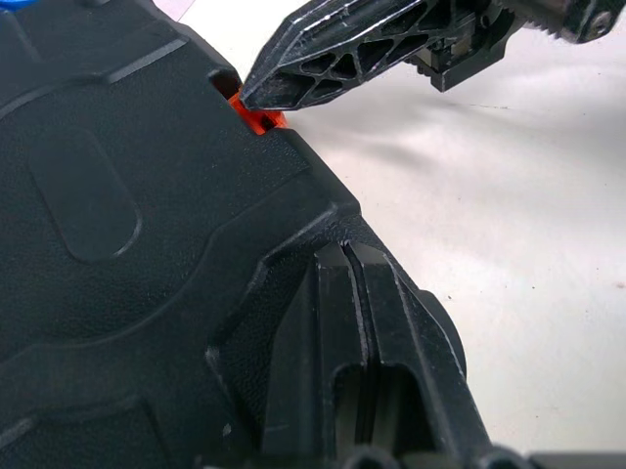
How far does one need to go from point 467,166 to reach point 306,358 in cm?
14.2

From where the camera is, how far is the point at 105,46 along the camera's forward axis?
0.481 ft

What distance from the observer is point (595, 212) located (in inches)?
6.33

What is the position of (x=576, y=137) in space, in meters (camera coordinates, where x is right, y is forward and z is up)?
(0.124, 0.178, 0.047)

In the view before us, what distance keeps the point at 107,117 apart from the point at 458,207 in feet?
0.456

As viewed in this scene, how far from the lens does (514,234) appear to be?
157 mm

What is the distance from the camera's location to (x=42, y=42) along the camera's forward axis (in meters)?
0.153

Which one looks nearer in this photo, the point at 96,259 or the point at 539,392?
the point at 96,259

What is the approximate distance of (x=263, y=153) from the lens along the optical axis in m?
0.115

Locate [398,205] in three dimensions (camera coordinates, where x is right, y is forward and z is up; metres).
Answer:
(0.038, 0.166, 0.013)

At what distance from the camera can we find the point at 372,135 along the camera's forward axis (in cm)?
18.5

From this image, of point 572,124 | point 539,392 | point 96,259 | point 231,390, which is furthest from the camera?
point 572,124

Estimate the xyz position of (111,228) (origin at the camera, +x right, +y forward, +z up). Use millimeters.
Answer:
(-57, 111, 3)

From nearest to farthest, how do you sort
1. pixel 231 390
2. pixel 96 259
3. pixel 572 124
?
pixel 231 390, pixel 96 259, pixel 572 124

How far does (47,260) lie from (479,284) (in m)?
0.145

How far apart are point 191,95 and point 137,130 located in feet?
0.069

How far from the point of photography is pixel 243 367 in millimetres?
88

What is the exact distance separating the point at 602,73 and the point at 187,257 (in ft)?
0.733

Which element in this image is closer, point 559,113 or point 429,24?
point 429,24

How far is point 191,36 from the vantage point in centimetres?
14.3

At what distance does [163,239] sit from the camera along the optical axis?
0.104 meters

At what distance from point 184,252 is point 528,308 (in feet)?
0.408

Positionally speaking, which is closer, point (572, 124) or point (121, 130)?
point (121, 130)
